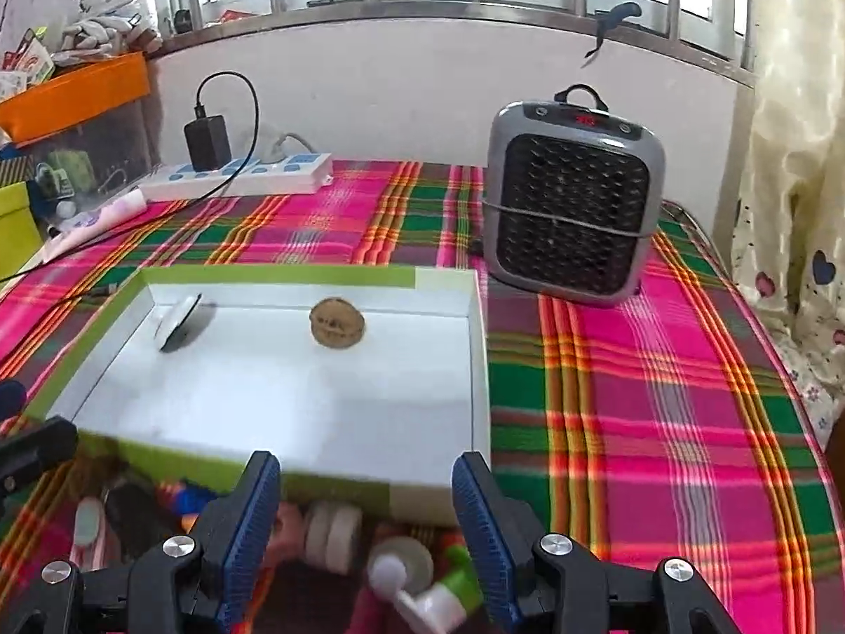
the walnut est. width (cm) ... 3
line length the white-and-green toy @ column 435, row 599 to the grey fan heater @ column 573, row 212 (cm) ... 23
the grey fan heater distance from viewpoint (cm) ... 23
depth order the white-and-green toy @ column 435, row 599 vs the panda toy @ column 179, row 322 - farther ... panda toy
